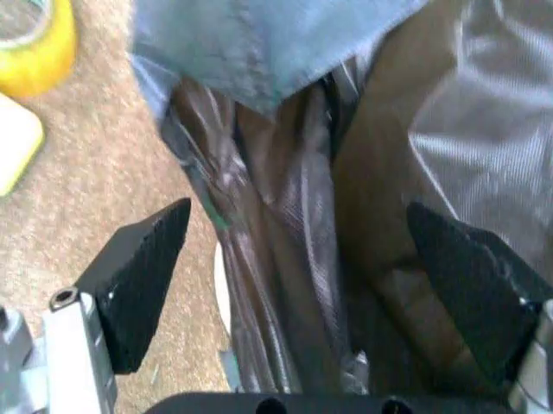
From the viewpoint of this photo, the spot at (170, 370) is 12.7 in away.
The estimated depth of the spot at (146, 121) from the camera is 14.2 in.
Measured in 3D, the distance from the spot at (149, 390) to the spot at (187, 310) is 2.9 in.
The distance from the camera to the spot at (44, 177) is 12.0 in.
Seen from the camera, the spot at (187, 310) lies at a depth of 13.5 in.
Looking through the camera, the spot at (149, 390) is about 12.2 in away.
